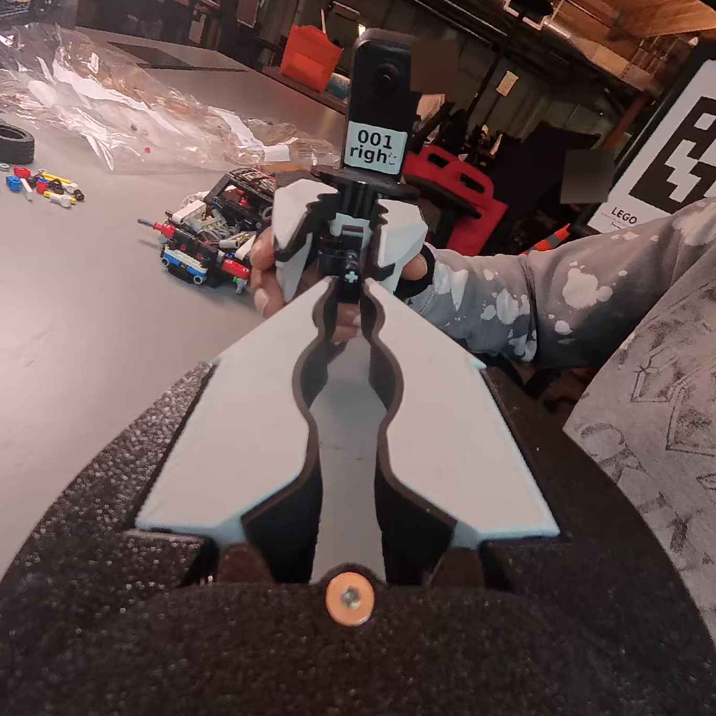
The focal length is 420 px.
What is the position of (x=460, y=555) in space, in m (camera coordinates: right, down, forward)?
(0.014, 0.027, 0.062)

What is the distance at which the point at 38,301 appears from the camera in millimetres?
270

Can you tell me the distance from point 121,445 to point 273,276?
0.196 m

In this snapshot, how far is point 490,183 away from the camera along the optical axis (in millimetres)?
1166

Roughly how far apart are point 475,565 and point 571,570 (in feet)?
0.044

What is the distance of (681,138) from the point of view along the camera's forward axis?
1.985 feet

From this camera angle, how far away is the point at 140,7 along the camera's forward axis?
3114 millimetres

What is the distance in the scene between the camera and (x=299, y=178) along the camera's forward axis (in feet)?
0.803

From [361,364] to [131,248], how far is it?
225 mm

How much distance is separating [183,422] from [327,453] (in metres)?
0.206

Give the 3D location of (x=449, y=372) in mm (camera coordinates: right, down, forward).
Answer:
(20, 3, 95)

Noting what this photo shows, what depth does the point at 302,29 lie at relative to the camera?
2.369 meters

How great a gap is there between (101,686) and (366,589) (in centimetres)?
3.0

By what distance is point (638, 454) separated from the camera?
0.289 metres

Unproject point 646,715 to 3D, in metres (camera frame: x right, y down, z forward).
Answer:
(0.029, 0.036, 0.046)

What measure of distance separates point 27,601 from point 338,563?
0.188m

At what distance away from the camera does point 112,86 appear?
0.538m

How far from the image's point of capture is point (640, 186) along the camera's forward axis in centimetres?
65.0
